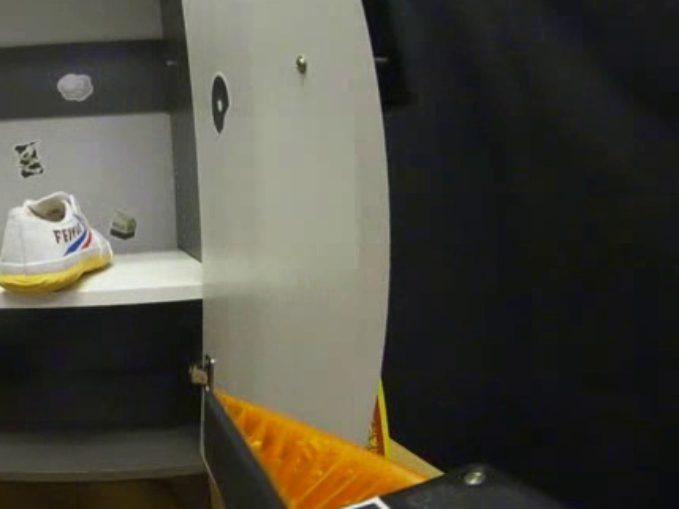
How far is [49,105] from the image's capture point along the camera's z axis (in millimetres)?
593

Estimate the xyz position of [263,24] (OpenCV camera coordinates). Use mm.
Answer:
(-32, -137, 245)

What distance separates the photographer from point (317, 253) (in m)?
0.23

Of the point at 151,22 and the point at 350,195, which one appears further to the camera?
the point at 151,22

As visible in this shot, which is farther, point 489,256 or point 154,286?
point 489,256

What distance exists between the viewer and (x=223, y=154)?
1.152 feet

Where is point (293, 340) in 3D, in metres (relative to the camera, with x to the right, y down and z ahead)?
(-0.021, 0.050, 0.261)

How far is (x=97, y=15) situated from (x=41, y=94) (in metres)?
0.17

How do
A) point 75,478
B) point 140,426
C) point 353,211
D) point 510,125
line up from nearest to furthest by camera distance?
1. point 353,211
2. point 75,478
3. point 140,426
4. point 510,125

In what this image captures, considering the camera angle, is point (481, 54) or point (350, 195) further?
point (481, 54)

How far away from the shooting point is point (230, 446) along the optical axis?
0.14 m

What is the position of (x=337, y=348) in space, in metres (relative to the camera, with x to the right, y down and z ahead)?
(0.002, 0.045, 0.217)

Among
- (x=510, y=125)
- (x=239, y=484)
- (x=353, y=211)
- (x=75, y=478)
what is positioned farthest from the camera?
(x=510, y=125)

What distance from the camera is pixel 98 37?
61.0cm

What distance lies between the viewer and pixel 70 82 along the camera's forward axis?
60.2 cm

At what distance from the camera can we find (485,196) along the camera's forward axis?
3.400 ft

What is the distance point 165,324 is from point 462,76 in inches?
32.23

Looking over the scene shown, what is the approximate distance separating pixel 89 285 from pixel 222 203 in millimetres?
164

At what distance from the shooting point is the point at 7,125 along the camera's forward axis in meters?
0.57

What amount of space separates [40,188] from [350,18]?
603 millimetres

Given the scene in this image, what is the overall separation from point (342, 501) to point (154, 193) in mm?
661

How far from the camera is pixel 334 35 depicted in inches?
7.28

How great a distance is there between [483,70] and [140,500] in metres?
1.04
